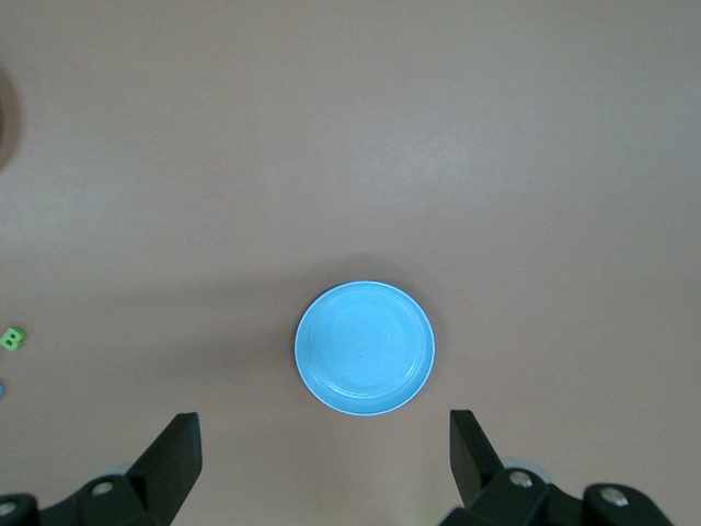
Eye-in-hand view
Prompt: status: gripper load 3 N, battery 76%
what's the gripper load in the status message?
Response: 3 N

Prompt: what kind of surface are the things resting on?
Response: they're on a smooth, plain greyish-beige surface with a slight sheen.

Prompt: What is the depth value of point column 289, row 503? Reply in plain English.
Response: I'd say 65.5 cm.

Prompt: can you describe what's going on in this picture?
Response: a round blue plate sits near the middle of a plain greyish surface, with nothing on it. two dark gripper fingers reach in from the bottom corners, and a small green piece shaped like a letter or number is at the left edge. there's also a tiny bit of something blue just below the green piece.

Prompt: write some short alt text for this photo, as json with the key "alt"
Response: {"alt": "a round blue plate on a plain greyish surface, with two black gripper fingers at the bottom"}

